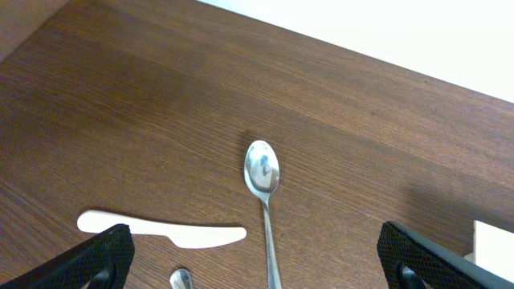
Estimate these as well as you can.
### Would light from a torch held at the white knife @ <161, 234> have to travel right or left across the picture to reach the spoon @ <263, 172>?
Right.

### In a mirror-image copy of this photo, is the spoon @ <263, 172> to the right or left of the white knife @ <161, 234>?
Left.

